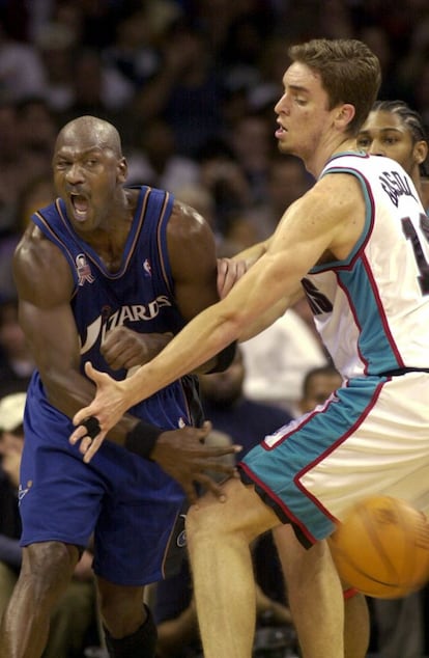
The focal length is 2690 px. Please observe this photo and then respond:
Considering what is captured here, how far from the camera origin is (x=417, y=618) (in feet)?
45.6

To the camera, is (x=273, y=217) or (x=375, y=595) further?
(x=273, y=217)

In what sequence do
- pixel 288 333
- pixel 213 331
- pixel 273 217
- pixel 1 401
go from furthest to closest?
pixel 273 217
pixel 288 333
pixel 1 401
pixel 213 331

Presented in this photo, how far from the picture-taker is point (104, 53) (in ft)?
78.4

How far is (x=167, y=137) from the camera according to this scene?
73.5ft

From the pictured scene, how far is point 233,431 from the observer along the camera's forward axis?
15812 mm

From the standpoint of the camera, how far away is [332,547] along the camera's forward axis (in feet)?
32.0

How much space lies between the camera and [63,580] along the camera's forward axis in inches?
391

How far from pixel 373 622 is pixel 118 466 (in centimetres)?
391

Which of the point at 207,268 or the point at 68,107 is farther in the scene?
the point at 68,107

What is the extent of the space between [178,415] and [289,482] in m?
1.73

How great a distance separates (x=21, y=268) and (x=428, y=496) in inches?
72.3

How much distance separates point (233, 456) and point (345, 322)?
215 inches

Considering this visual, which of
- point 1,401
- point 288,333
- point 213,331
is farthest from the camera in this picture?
point 288,333

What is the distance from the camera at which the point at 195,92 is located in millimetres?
23656

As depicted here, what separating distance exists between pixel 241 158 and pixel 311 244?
13682mm

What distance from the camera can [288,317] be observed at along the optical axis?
18.0 m

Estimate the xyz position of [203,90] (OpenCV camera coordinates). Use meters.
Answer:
(-0.10, -2.09, 23.69)

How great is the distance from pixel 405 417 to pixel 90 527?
1703 millimetres

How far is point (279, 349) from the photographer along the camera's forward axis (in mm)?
17828

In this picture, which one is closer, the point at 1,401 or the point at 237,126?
the point at 1,401

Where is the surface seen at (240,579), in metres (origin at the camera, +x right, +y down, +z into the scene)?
(0.09, 0.85, 9.16)

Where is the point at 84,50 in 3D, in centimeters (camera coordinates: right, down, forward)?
(-112, -239, 2316)
